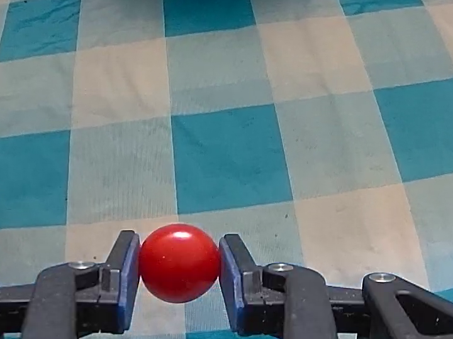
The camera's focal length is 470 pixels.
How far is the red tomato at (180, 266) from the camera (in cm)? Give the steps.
Actual span ≈ 2.4 cm
Edge pixels: (180, 223), (180, 303)
Span in pixels = 303 - 223 = 80 px
Depth = focal length · actual span / span in pixels = 470 · 2.4 / 80 = 14.1 cm
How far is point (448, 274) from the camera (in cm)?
18.3
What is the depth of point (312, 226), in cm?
20.9
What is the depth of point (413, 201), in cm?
20.5
